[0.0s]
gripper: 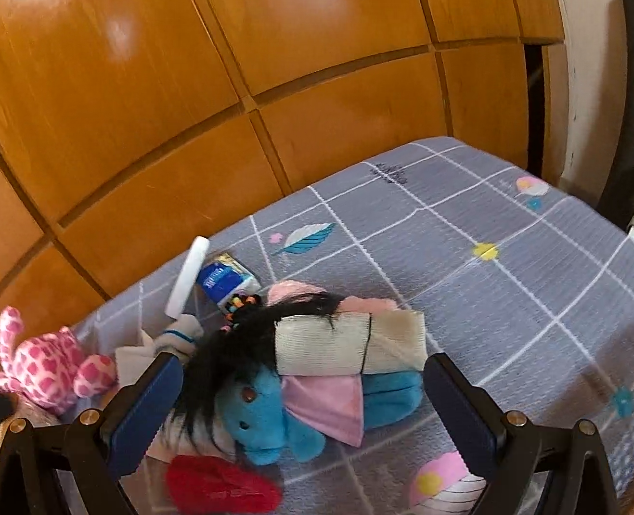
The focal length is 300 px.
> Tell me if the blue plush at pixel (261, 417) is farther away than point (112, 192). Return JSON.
{"answer": false}
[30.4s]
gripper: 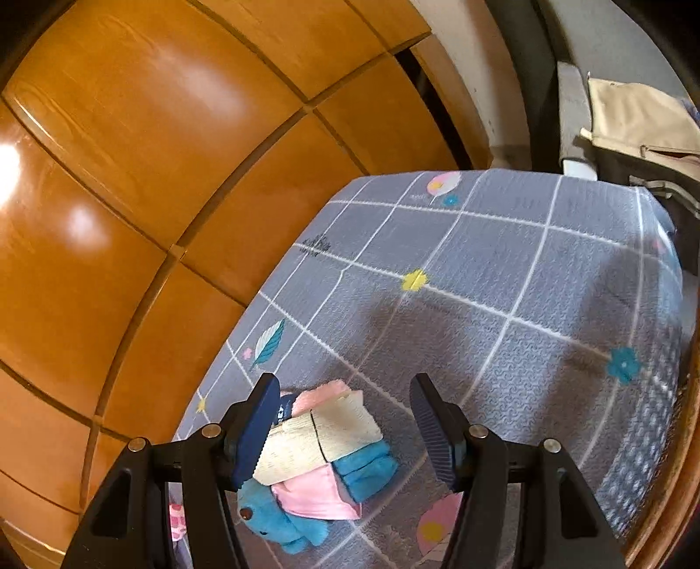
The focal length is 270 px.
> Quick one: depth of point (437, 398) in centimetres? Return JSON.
{"answer_cm": 9.2}
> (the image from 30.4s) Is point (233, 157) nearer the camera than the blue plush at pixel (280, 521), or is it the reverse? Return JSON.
{"answer": "blue plush at pixel (280, 521)"}
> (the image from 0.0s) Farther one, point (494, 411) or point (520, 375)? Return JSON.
{"answer": "point (520, 375)"}
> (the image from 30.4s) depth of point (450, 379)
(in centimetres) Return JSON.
{"answer_cm": 19.0}
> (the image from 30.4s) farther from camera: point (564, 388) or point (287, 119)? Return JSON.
{"answer": "point (287, 119)"}
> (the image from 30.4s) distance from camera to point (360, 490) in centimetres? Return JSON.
{"answer_cm": 16.5}
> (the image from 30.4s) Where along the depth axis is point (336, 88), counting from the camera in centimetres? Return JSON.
{"answer_cm": 45.6}
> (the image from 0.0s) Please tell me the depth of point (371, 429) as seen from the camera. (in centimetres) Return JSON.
{"answer_cm": 18.8}
